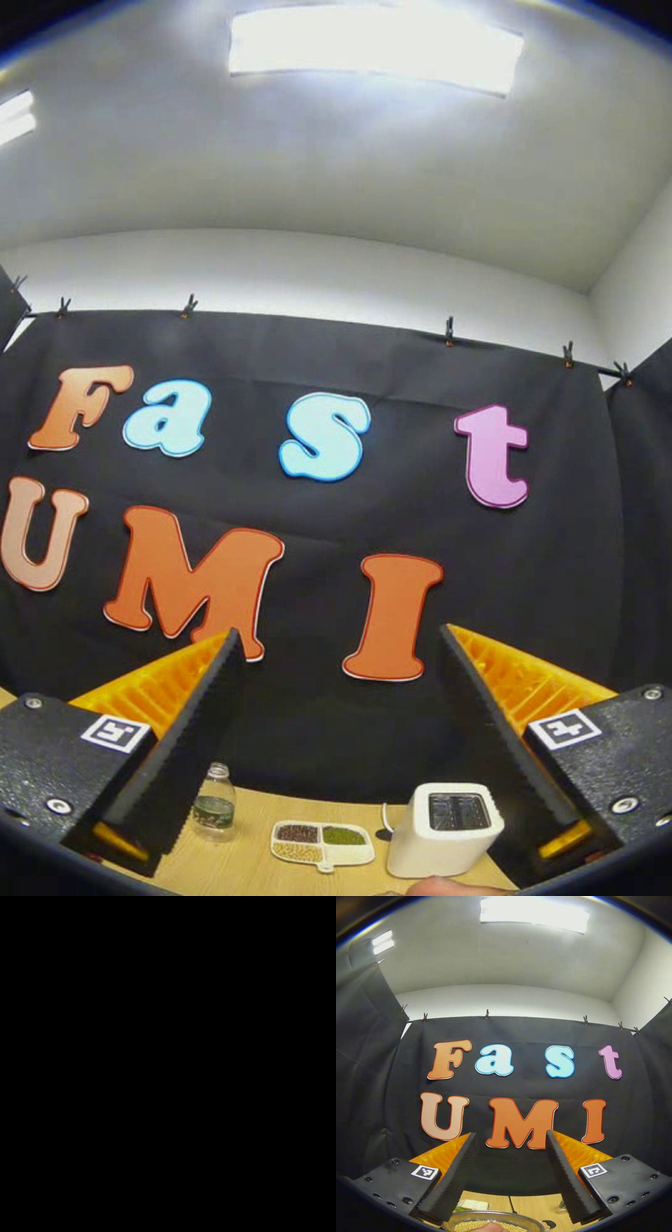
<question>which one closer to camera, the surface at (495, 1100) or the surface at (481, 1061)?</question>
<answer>the surface at (495, 1100)</answer>
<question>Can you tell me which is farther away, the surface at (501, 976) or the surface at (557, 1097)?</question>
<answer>the surface at (501, 976)</answer>
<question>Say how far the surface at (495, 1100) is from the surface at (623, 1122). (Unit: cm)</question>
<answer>73.3cm</answer>
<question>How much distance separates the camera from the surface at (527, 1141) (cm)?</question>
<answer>64.0cm</answer>
